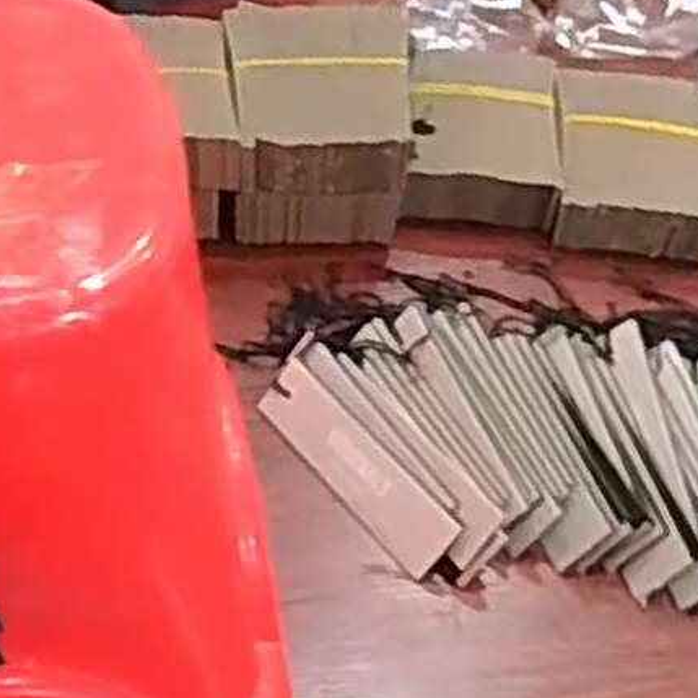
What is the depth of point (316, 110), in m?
0.659
